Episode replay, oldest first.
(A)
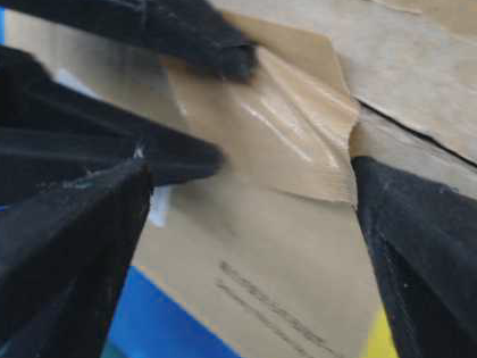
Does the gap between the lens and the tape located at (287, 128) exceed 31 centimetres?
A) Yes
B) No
B) No
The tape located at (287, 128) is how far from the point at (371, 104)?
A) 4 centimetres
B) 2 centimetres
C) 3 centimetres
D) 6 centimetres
B) 2 centimetres
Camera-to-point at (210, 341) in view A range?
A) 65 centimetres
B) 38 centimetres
B) 38 centimetres
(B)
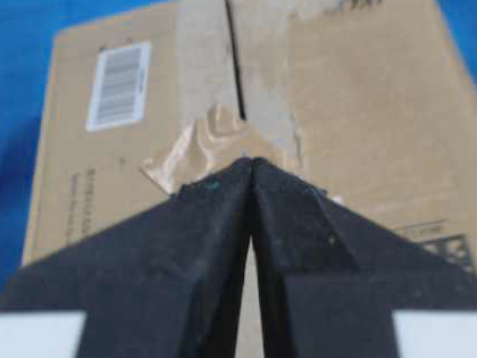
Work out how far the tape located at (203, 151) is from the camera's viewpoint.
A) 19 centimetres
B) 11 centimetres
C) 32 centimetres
C) 32 centimetres
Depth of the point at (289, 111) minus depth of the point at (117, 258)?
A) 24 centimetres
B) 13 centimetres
A) 24 centimetres
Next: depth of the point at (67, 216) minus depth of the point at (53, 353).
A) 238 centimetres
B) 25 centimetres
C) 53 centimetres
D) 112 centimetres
B) 25 centimetres
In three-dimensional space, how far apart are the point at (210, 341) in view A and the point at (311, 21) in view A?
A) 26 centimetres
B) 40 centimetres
A) 26 centimetres
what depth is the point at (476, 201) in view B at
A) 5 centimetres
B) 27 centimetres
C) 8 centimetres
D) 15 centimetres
B) 27 centimetres
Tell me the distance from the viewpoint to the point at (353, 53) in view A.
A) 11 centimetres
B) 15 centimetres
B) 15 centimetres
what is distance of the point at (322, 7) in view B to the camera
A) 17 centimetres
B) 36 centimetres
B) 36 centimetres
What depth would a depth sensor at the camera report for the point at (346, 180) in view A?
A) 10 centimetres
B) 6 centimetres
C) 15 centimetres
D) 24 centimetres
C) 15 centimetres
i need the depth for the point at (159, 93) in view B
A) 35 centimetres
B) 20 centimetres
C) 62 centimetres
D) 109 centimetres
A) 35 centimetres
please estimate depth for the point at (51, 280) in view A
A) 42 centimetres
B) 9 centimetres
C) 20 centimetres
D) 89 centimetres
B) 9 centimetres
